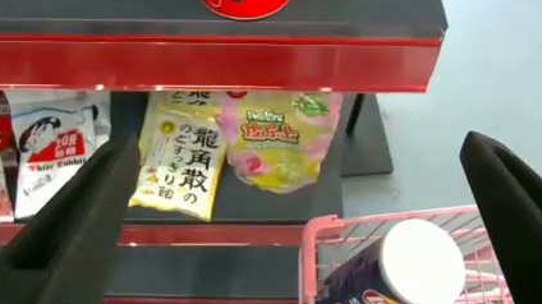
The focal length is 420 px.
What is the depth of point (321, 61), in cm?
27.7
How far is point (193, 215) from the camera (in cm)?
64.2
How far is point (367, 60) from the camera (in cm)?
27.7
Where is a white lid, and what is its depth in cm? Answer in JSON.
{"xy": [422, 257], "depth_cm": 31.7}
